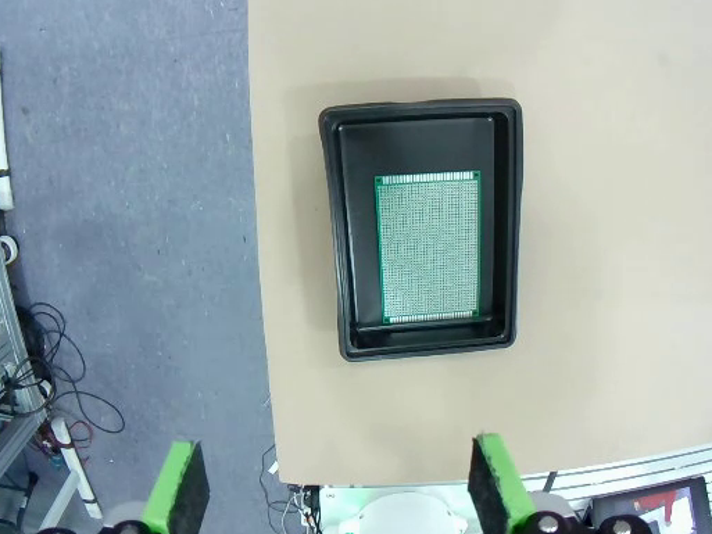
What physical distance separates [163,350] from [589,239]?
1287 mm

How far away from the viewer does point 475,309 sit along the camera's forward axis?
1.320 feet

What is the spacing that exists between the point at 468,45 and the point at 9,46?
4.470 feet

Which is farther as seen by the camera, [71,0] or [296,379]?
[71,0]

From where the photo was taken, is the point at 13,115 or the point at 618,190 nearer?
the point at 618,190

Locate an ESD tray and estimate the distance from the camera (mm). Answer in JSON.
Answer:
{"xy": [421, 111], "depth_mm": 326}

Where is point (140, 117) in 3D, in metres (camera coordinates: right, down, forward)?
(-0.543, -0.389, 1.157)

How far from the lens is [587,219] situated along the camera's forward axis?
1.247 feet

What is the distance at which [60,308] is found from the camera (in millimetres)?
1345

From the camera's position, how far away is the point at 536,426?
0.450 metres

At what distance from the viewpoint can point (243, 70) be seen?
1121 mm

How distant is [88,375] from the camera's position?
142.9 centimetres

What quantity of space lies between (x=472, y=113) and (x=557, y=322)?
19.8 cm

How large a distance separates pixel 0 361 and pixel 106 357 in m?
0.344

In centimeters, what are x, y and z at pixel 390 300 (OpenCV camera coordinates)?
(2.8, 2.6, 39.7)

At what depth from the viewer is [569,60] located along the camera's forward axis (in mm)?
336

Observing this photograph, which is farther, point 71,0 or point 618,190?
point 71,0

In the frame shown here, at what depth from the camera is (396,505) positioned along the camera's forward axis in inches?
24.54
